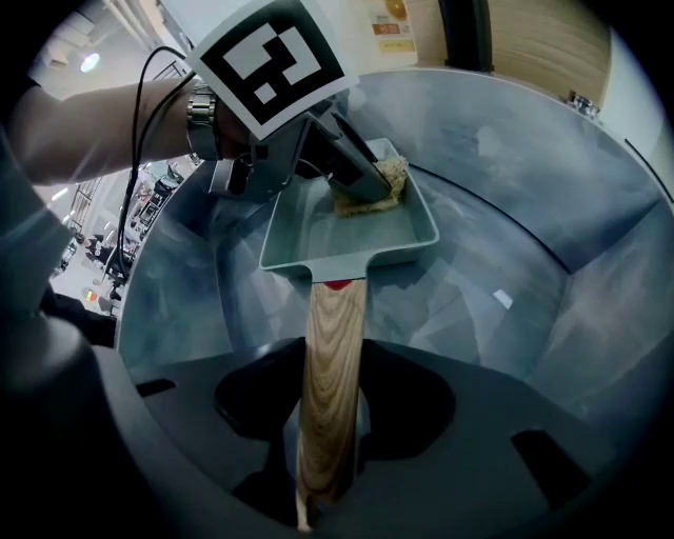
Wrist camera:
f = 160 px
Give me the direct distance from the spot at x=413, y=133 to the spot at x=213, y=162. Measure in millimeters.
Answer:
284
Give me the direct distance from the spot at x=475, y=241 to the spot at x=286, y=257. Measure in millimeters.
Answer:
207
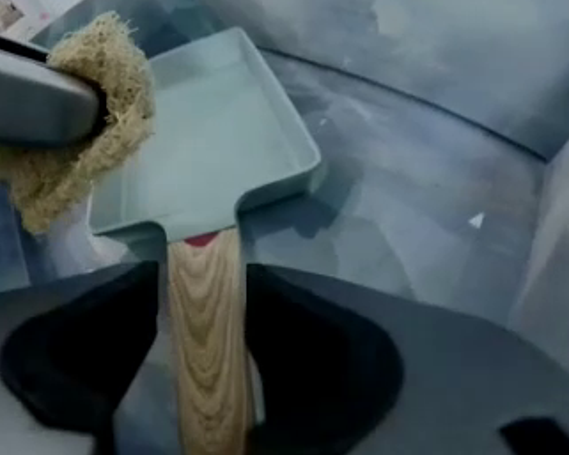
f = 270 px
Give me the direct distance from the spot at x=130, y=231 to the spot at x=204, y=149. Measure in millimeters.
Answer:
94
Give me the direct distance from the spot at x=406, y=30 to the spot at x=46, y=243. Measure in millimeters.
Answer:
349
